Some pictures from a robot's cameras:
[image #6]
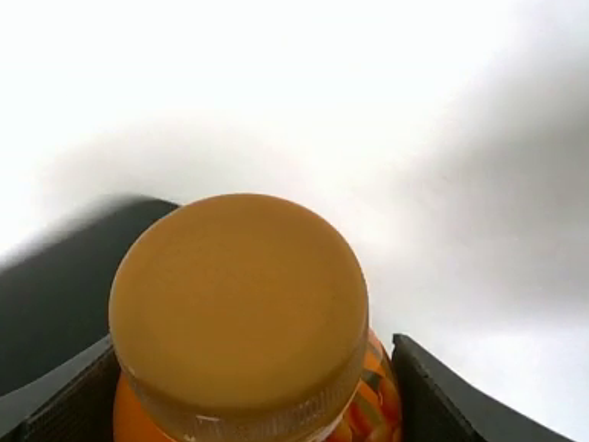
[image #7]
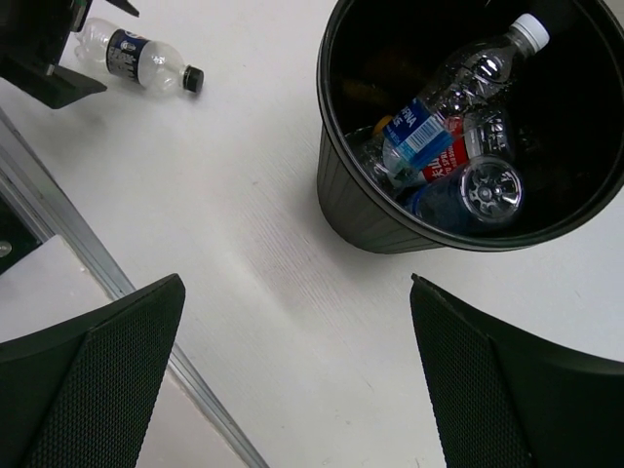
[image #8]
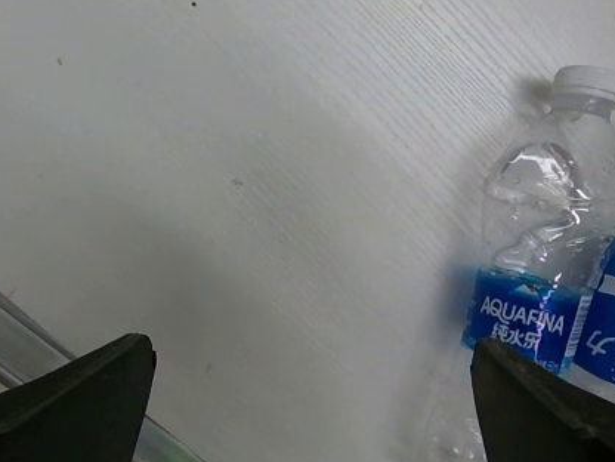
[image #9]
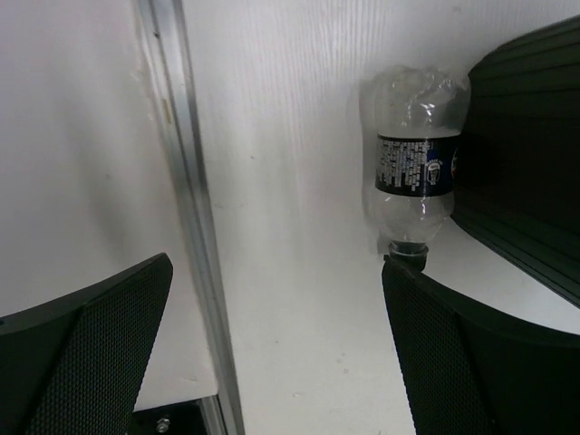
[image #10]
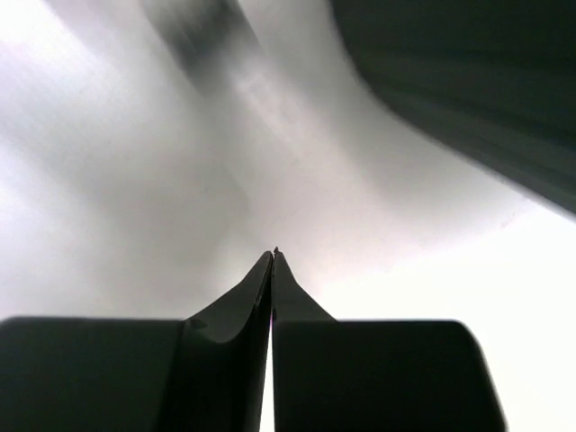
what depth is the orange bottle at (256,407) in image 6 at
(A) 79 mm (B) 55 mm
A
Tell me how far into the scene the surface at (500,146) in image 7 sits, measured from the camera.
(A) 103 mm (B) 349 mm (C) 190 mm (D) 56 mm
B
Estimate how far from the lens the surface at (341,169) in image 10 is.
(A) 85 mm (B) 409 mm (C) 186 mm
C
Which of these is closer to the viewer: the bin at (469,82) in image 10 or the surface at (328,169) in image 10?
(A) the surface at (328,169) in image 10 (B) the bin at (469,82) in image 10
B
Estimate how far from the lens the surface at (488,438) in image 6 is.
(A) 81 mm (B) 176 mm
A
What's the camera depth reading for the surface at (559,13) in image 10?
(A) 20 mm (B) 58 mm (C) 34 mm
B
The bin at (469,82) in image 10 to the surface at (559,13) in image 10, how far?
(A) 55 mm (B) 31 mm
B
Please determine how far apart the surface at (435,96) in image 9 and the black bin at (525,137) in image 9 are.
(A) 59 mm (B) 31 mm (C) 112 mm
A
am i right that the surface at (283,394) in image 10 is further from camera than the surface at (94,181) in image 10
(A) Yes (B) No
B
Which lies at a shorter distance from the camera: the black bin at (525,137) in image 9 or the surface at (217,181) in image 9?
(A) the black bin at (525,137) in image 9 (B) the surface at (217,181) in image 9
A
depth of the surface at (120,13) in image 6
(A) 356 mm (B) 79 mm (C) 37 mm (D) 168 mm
A
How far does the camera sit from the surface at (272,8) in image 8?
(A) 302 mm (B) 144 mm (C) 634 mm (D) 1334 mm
A
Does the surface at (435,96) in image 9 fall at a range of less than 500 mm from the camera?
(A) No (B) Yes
B
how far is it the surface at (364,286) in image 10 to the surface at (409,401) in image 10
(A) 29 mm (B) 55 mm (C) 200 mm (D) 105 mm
C
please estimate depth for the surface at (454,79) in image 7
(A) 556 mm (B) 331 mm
B
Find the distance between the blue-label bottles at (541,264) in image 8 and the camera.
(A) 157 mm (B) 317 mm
B
